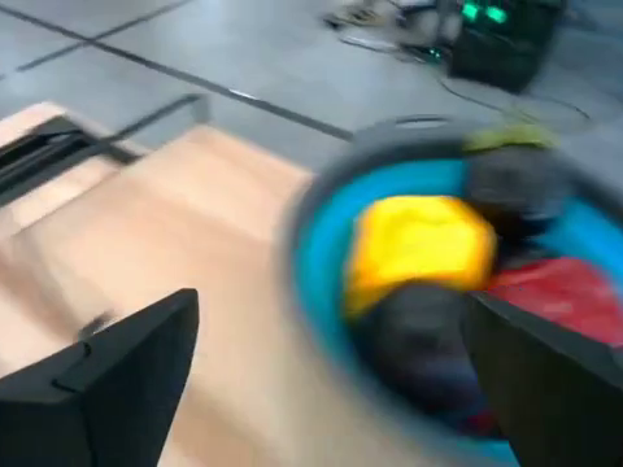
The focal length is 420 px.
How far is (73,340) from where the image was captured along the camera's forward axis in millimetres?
408

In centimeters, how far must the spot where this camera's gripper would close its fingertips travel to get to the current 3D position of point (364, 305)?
11.2

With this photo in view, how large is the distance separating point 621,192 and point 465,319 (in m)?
0.189

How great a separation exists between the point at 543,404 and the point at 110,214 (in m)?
0.325

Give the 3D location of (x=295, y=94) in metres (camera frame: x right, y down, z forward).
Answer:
(-0.092, -0.762, 2.308)

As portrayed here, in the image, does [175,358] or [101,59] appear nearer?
[175,358]

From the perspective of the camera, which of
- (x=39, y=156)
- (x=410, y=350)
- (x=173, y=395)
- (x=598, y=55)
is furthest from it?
(x=598, y=55)

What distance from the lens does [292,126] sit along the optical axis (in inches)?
81.93

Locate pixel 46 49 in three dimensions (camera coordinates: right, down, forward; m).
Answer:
(-1.704, -1.179, 2.609)

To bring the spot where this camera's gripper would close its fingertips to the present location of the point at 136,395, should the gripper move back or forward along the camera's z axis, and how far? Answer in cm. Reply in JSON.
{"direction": "back", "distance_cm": 3.7}

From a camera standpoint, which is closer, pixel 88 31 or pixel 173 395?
pixel 173 395

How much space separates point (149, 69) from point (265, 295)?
8.456 feet

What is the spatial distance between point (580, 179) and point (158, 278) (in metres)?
0.269

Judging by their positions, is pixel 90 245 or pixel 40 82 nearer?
pixel 90 245

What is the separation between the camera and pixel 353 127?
2.103 metres

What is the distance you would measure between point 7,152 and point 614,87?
9.634 ft

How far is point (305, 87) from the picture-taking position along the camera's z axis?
7.737ft

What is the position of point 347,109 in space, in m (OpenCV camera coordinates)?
(0.183, -0.647, 2.220)

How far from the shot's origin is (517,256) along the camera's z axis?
0.230m

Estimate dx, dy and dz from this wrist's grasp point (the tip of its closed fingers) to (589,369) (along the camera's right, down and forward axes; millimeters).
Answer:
(39, 2, -41)

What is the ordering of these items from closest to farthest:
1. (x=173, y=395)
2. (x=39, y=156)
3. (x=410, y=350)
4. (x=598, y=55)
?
1. (x=173, y=395)
2. (x=410, y=350)
3. (x=39, y=156)
4. (x=598, y=55)

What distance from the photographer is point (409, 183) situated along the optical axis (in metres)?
0.267

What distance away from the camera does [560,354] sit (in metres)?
0.074

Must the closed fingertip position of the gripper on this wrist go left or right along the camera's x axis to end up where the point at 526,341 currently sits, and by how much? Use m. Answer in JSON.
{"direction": "right", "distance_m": 0.036}

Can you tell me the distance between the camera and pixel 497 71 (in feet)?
8.094

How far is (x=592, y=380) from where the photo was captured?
0.067m

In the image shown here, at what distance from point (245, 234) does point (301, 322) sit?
145 millimetres
